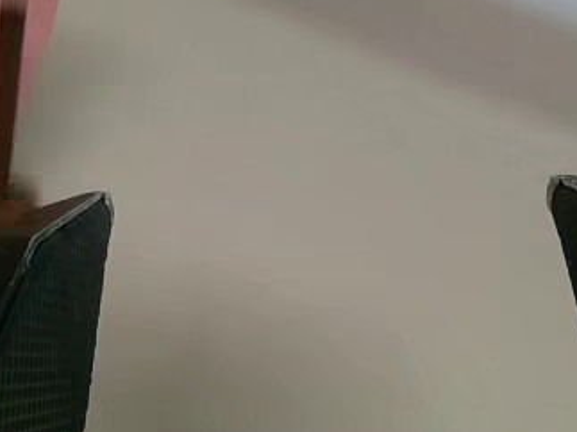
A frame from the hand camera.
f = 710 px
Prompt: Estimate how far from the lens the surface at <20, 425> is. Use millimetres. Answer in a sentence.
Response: The distance between the lens and the surface at <20, 425> is 67 millimeters.

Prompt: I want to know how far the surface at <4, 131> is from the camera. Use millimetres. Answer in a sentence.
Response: From the viewpoint of this photo, the surface at <4, 131> is 219 millimeters away.

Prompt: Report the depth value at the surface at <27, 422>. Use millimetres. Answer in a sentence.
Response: Measured from the camera, the surface at <27, 422> is 69 millimeters away.

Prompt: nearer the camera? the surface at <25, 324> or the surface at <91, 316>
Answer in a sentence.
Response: Measured from the camera, the closer of the surface at <25, 324> and the surface at <91, 316> is the surface at <25, 324>.

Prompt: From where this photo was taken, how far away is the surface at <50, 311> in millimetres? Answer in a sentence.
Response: The distance from the camera to the surface at <50, 311> is 76 millimeters.

